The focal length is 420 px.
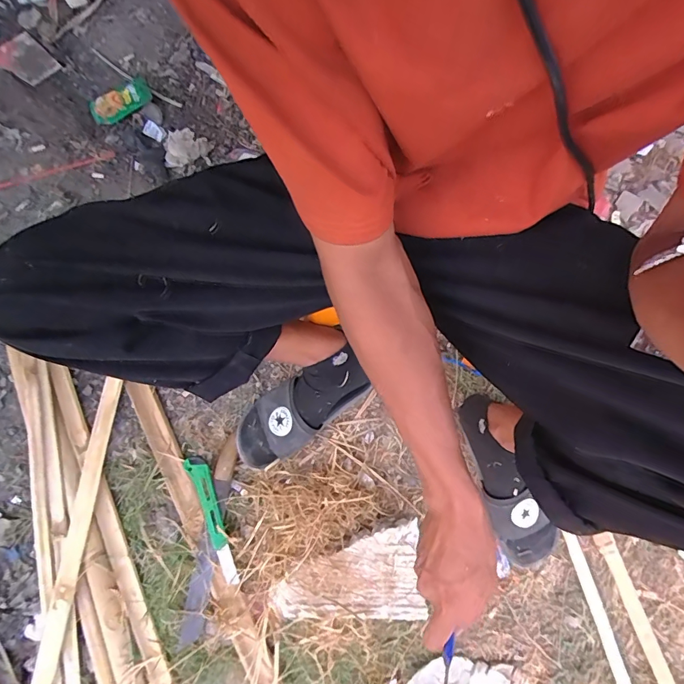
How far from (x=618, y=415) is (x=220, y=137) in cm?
83.5

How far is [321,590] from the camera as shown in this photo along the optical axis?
0.60 m

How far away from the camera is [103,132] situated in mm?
820

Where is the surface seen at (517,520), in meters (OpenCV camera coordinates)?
(0.259, 0.262, 0.624)

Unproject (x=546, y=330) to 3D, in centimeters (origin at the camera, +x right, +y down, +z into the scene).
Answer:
(16.2, -0.9, 33.7)

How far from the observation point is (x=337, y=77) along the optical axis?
209 millimetres

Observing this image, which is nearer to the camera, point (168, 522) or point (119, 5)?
point (168, 522)

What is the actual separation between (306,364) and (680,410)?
40.5cm

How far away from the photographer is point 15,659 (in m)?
0.63

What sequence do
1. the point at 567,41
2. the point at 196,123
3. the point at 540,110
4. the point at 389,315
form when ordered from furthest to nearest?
the point at 196,123
the point at 389,315
the point at 540,110
the point at 567,41

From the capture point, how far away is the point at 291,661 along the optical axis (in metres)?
0.63

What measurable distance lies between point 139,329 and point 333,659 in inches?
21.63

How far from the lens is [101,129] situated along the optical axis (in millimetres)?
821

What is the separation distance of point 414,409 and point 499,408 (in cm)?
29.0

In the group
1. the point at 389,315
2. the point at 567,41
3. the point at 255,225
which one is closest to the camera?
the point at 567,41

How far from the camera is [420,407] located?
0.35 metres

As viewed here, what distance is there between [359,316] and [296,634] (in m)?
0.55

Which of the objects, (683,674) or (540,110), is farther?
(683,674)

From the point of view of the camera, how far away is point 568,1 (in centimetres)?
18.6

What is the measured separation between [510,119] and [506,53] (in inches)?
2.13

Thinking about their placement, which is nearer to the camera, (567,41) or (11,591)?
(567,41)

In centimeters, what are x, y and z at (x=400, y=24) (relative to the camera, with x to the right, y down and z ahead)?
(2.6, -14.4, 19.2)

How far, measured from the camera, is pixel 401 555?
2.019 ft
